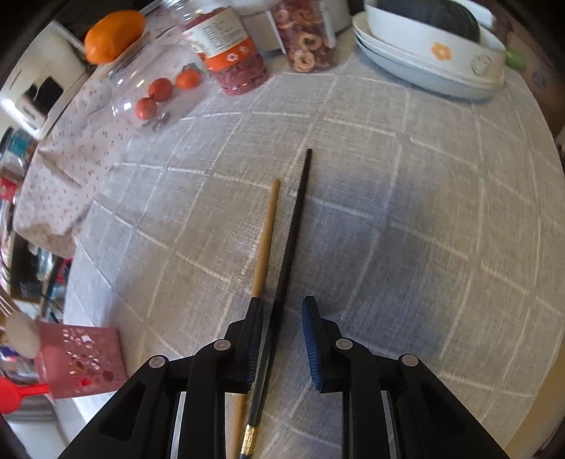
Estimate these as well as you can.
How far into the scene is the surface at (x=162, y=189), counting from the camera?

Around 189 millimetres.

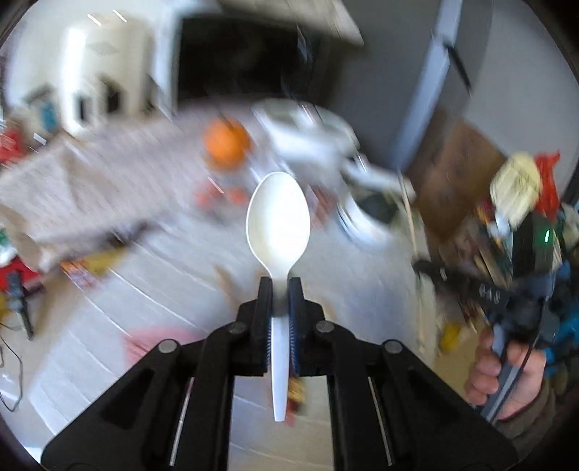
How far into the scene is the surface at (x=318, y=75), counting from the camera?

Around 556 millimetres.

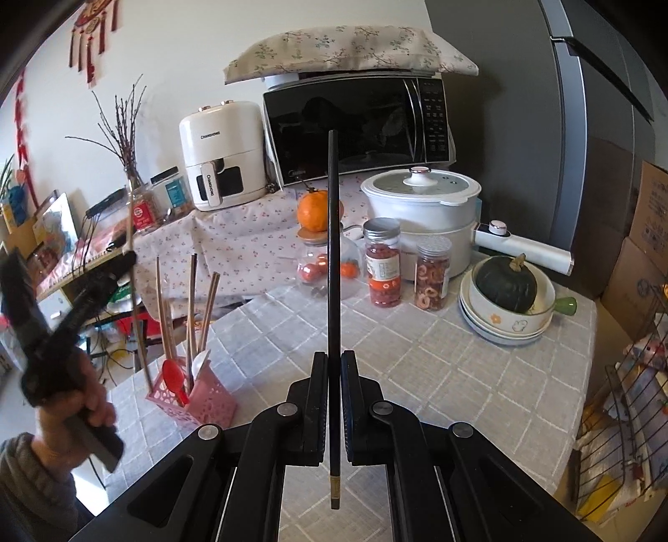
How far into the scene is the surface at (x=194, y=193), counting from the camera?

Around 607 millimetres.

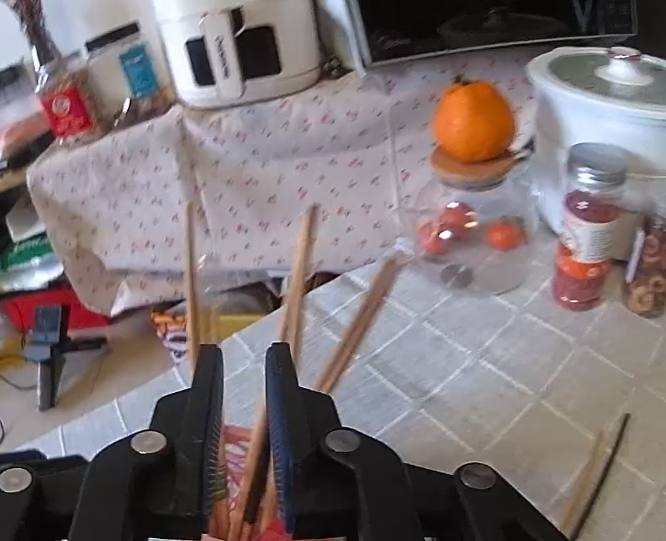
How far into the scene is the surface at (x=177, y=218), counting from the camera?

Around 655 millimetres.

